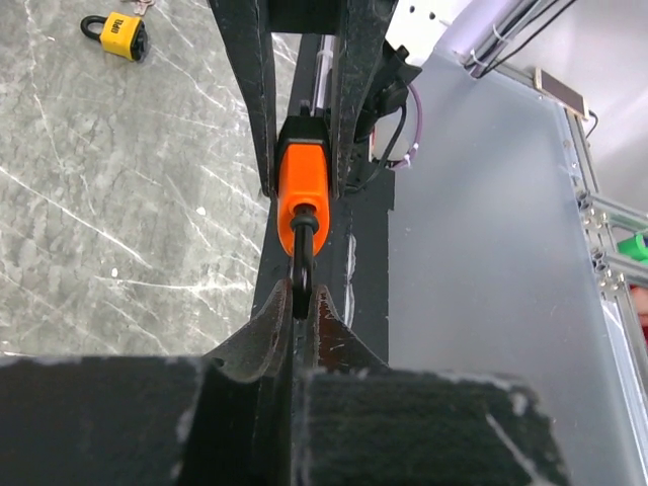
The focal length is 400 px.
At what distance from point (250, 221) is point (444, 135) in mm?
368

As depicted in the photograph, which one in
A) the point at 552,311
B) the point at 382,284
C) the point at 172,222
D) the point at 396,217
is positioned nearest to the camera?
the point at 172,222

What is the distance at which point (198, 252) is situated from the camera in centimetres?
40.8

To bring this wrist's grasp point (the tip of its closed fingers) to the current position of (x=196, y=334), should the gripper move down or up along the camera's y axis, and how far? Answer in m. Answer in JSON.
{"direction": "down", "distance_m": 0.067}

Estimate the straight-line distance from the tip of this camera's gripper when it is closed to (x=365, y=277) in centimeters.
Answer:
32.2

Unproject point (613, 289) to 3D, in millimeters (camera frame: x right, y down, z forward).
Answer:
(474, 71, 640)

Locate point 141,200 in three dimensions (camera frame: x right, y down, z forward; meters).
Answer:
(-0.187, -0.046, 0.407)

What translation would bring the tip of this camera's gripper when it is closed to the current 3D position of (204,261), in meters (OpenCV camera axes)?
(-0.116, -0.001, 0.257)

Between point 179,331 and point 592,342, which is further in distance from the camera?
point 592,342

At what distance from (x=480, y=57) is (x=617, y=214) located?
0.374 m

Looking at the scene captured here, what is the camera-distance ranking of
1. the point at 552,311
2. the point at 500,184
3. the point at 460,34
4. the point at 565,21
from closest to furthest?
the point at 552,311 < the point at 500,184 < the point at 460,34 < the point at 565,21

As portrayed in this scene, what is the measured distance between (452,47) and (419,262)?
1.542 feet

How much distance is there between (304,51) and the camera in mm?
595

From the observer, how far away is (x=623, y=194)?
113.1cm

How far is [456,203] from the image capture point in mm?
580

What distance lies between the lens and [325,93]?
1.873 ft

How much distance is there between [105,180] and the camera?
0.401 metres

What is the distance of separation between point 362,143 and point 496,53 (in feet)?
1.210

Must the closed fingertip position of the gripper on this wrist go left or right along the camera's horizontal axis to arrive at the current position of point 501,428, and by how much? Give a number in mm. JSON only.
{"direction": "right", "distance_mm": 20}

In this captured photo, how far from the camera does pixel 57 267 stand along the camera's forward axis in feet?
1.157

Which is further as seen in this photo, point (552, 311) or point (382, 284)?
point (552, 311)

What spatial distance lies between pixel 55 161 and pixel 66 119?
0.053 meters

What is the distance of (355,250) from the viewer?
47.6 centimetres

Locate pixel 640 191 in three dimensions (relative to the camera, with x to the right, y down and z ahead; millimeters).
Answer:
(902, -152, 1113)

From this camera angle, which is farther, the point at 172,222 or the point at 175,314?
the point at 172,222

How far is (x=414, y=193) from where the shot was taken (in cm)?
55.4

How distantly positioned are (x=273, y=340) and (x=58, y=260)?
349 millimetres
